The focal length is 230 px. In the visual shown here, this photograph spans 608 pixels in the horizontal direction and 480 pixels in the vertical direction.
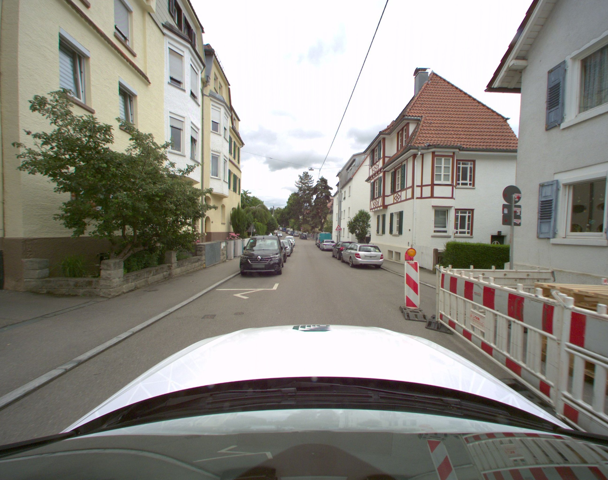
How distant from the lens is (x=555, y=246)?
603cm

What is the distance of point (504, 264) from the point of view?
732 cm

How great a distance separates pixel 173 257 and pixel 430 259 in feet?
38.6

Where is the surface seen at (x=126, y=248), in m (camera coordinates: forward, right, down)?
(7.84, -6.27, 0.32)

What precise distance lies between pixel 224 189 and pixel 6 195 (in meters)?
12.3

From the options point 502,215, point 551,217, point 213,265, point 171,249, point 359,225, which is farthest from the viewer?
point 359,225

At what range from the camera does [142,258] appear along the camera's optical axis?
24.1 ft

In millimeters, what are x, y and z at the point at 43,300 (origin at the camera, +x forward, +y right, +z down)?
(5038, -5856, 1362)

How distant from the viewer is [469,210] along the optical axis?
14.0m

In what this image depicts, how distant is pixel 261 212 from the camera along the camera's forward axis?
34155 mm

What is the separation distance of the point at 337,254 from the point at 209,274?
10940mm

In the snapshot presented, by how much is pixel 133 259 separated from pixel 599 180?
12.9m

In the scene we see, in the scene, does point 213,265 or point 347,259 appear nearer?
point 213,265

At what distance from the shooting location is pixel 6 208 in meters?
5.41

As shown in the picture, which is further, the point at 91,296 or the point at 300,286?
the point at 300,286

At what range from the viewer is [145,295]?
6.06 m

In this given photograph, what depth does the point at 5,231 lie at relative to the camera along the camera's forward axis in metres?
5.39

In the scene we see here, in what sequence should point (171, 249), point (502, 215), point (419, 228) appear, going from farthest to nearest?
point (419, 228) → point (171, 249) → point (502, 215)

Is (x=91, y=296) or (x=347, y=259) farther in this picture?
(x=347, y=259)

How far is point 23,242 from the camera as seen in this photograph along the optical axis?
5446mm

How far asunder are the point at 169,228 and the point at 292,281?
14.7 ft

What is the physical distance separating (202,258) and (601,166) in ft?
43.2

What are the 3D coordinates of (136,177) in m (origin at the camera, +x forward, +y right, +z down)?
(5.52, -4.17, -1.47)
